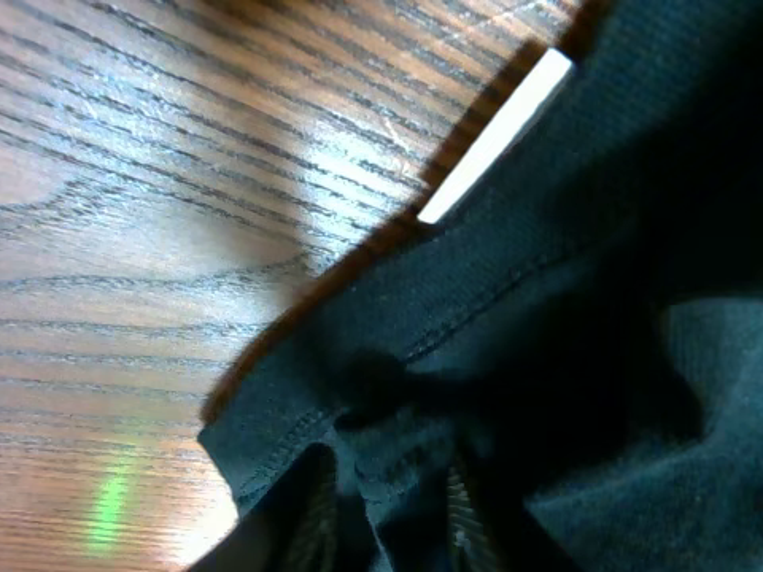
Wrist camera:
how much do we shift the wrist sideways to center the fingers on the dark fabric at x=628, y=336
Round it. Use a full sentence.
Laterally, the dark fabric lies away from the gripper tips by 4 cm to the right.
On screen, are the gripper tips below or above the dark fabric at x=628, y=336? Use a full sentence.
The gripper tips appear below the dark fabric at x=628, y=336 in the picture.
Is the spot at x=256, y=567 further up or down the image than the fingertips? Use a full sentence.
In the image, the spot at x=256, y=567 appears further down.
